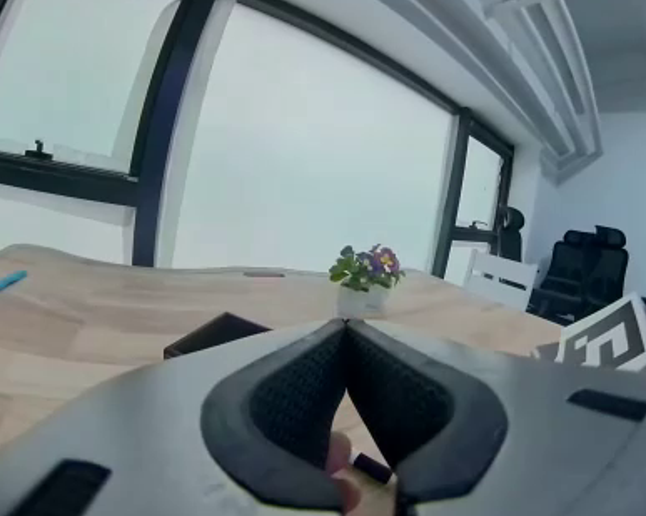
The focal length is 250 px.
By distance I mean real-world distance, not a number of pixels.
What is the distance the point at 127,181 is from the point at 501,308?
4.218ft

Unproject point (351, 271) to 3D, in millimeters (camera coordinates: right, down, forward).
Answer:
(58, 28, 524)

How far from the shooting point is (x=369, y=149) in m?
1.169

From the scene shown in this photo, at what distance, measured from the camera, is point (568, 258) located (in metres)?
1.835

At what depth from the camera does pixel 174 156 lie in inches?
31.53

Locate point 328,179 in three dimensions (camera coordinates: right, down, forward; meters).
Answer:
(0.021, -0.359, 1.115)

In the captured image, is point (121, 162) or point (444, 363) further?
point (121, 162)

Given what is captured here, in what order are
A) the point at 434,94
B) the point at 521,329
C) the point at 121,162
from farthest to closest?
the point at 434,94, the point at 121,162, the point at 521,329

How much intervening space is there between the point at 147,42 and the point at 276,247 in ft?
3.172

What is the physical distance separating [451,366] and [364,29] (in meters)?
1.271

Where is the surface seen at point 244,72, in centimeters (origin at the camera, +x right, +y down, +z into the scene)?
(-32.5, -71.0, 79.6)

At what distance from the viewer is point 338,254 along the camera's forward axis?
1.274 metres

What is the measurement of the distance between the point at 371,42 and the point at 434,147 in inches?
30.16

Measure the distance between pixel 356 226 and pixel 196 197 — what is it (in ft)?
2.506

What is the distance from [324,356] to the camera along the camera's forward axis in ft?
0.309

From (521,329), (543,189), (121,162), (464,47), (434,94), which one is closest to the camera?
(521,329)

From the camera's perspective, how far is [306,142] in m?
1.009

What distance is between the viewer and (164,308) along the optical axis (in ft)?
1.436

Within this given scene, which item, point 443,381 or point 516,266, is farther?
point 516,266

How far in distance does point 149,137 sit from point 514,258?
1.972 m

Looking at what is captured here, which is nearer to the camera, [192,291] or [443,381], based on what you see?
[443,381]

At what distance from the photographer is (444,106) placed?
4.221 feet

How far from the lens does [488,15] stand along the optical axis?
0.652 meters
